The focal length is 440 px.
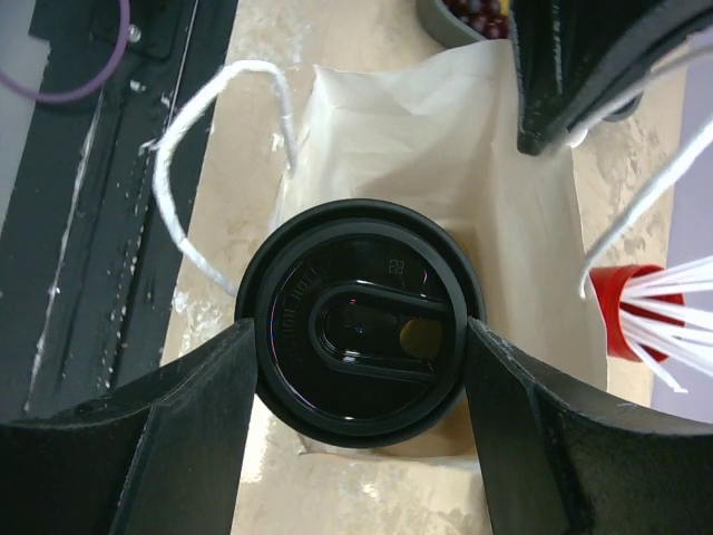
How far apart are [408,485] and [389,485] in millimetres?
25

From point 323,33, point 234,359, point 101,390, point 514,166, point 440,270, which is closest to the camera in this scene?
point 234,359

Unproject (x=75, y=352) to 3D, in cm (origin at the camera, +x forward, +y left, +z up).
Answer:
(40.6, 27.2, -7.4)

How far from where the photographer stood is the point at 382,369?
5.76 inches

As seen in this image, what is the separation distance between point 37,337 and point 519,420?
1.482 feet

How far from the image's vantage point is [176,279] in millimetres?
443

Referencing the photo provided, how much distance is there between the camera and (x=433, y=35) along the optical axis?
1.784ft

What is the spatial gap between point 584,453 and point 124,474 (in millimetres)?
65

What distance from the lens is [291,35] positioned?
0.49 m

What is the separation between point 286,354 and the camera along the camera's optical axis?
0.15 meters

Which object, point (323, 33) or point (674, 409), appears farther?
point (674, 409)

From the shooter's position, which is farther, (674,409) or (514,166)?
(674,409)

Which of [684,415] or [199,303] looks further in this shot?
[684,415]

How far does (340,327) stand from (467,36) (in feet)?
1.57

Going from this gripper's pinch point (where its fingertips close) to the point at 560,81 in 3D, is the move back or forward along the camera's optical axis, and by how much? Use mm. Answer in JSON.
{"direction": "forward", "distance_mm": 49}

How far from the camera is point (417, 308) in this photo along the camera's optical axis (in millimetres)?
147

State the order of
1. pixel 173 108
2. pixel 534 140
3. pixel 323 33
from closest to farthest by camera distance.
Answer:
pixel 534 140 → pixel 173 108 → pixel 323 33

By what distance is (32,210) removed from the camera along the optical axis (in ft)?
1.29

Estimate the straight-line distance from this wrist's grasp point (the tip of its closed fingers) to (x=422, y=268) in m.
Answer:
0.03

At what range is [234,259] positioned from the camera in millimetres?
463

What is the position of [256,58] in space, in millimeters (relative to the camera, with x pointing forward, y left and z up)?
(476, 119, 236)

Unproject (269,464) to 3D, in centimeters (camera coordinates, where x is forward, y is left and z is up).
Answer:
(47.0, 10.4, -20.5)

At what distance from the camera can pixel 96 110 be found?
416 mm

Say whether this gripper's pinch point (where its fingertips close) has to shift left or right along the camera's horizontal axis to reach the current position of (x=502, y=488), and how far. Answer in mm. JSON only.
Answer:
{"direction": "right", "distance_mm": 32}

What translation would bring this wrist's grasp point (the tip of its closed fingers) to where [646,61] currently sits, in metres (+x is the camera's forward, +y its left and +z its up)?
(0.032, -0.120, 0.107)

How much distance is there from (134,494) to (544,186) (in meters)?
0.23

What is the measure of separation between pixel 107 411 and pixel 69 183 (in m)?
0.42
